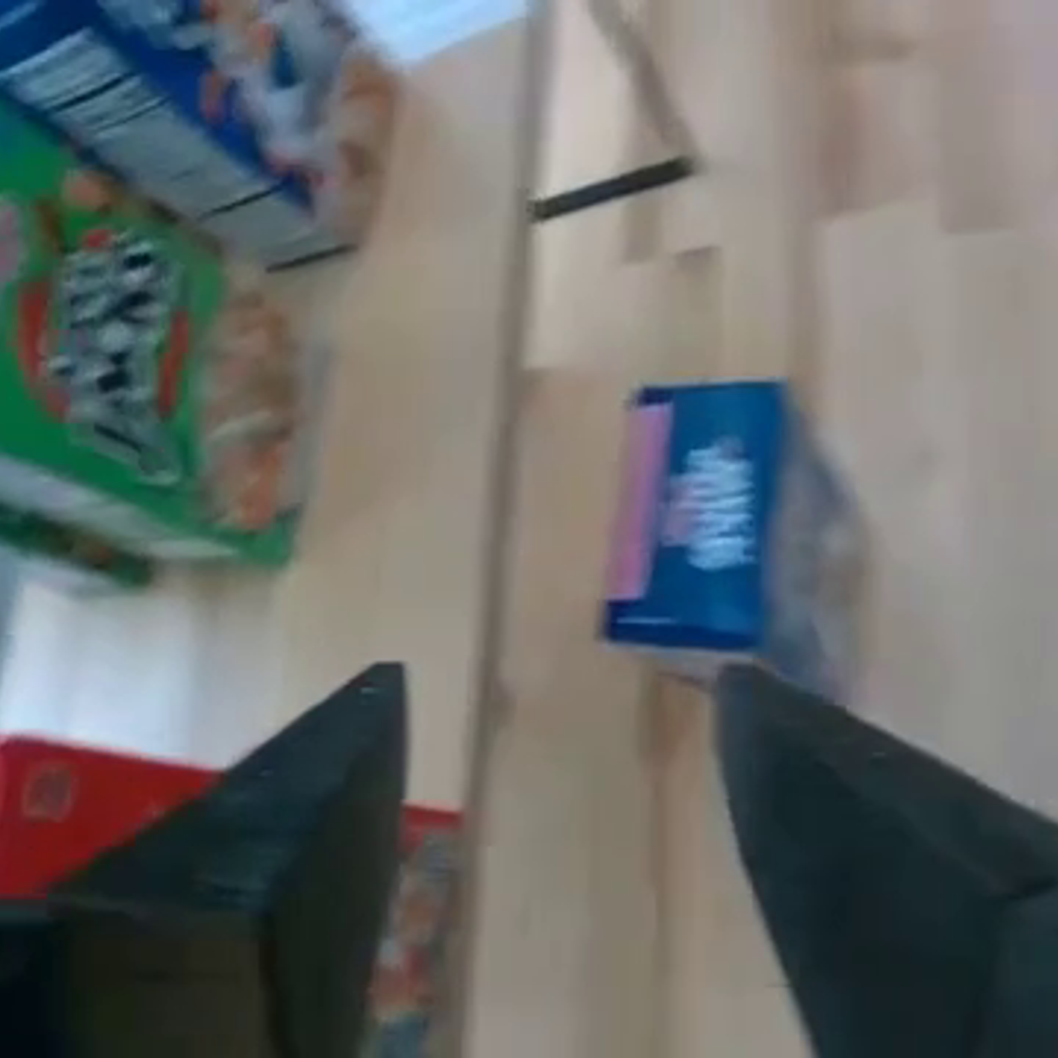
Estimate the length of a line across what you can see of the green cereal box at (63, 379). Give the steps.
Physical size ≈ 8.1 cm
Edge pixels: (14, 507), (133, 197)
Apparent size = √((133 − 14)² + (507 − 197)²) = 332 px
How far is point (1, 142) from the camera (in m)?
0.205
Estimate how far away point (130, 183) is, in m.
0.272
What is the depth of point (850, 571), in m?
0.313
